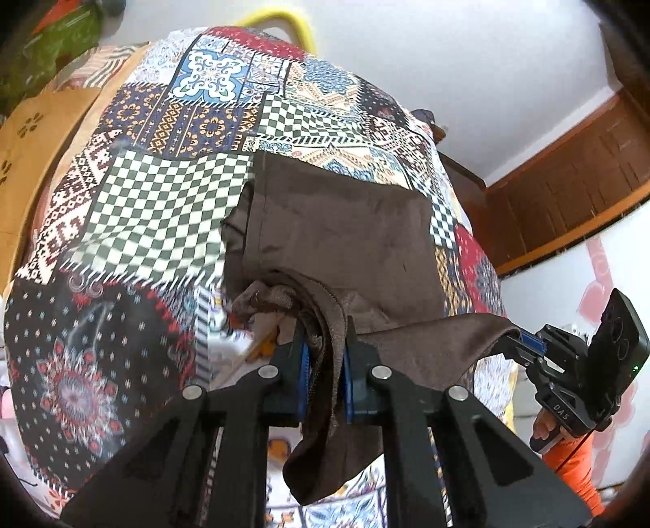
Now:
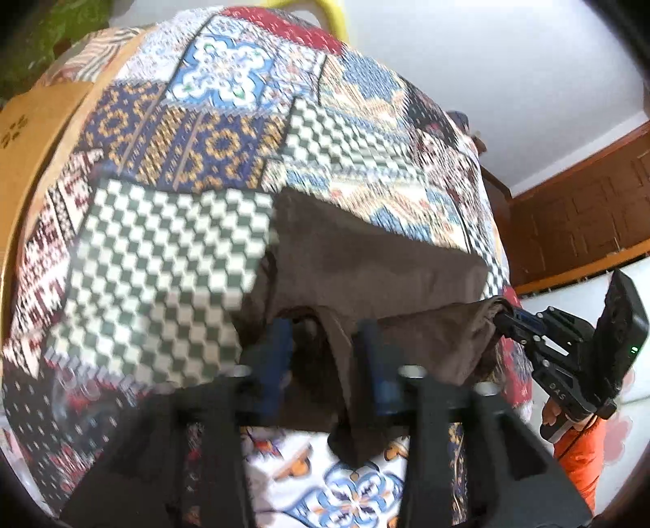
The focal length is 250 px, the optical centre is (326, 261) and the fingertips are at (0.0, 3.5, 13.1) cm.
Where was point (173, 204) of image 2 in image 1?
[175, 166]
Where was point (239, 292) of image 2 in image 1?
[225, 208]
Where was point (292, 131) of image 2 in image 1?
[264, 116]
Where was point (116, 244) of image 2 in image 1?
[130, 193]
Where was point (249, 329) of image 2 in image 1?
[230, 229]
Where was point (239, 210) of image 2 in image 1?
[225, 164]
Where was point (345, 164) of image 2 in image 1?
[304, 135]
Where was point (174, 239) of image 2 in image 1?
[176, 187]
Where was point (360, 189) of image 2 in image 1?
[316, 150]
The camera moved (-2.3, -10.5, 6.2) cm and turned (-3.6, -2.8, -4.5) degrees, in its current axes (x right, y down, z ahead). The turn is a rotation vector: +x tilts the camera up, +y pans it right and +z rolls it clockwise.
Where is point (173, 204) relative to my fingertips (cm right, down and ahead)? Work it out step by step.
Same point in image 1: (175, 166)
Lens distortion: too large to triangulate
Depth ≈ 22.1 cm
Right of the camera ≈ -16.1 cm
Down from the camera ≈ -6.0 cm
From the fingertips = (right, down, depth) - fingertips = (-16.1, -6.0, 22.1) - (0.0, 3.5, 13.1) = (-16.1, -9.5, 9.0) cm
Between the fingers? no
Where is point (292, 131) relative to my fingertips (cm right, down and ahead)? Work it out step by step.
Same point in image 1: (264, 116)
Lens distortion: too large to triangulate
Depth ≈ 27.2 cm
Right of the camera ≈ -4.2 cm
Down from the camera ≈ -15.7 cm
From the fingertips = (right, down, depth) - fingertips = (-4.2, -15.7, 27.2) - (0.0, 3.5, 13.1) = (-4.2, -19.2, 14.1) cm
Between the fingers? no
